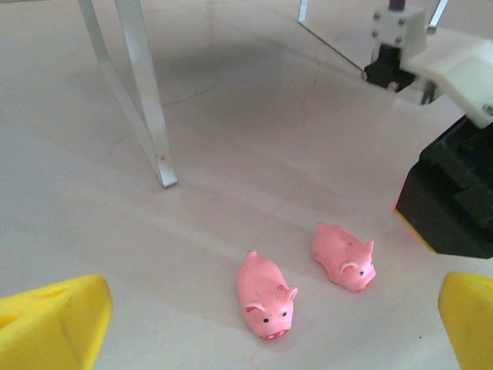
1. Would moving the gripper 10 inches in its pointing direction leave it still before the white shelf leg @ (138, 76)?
Nope
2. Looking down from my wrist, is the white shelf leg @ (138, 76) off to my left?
Yep
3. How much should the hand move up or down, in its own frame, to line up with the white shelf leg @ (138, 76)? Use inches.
Up 1.5 inches
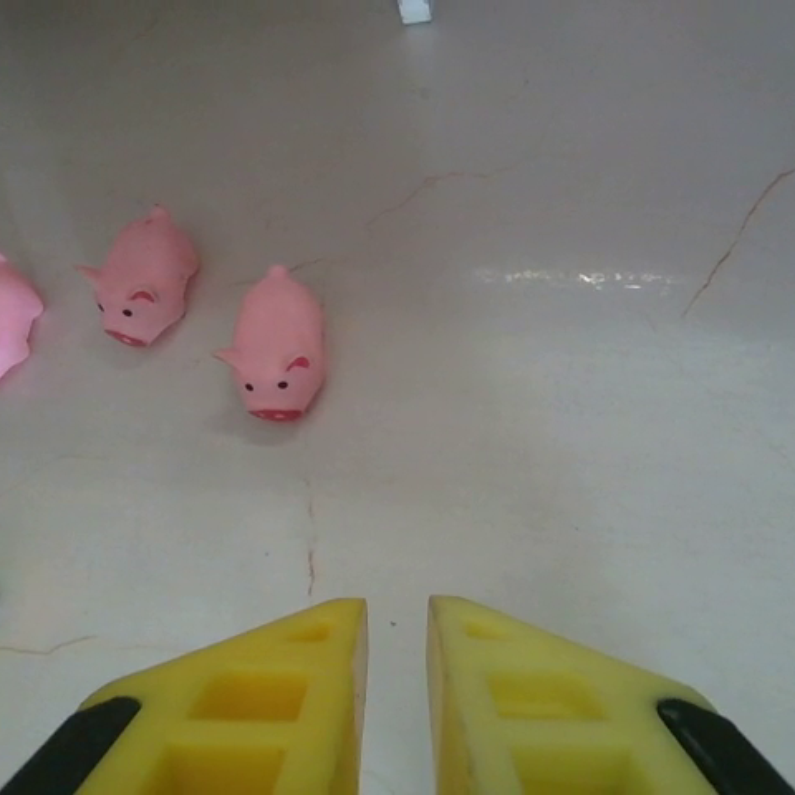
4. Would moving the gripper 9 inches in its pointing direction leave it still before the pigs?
Nope
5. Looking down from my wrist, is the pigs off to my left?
Yep
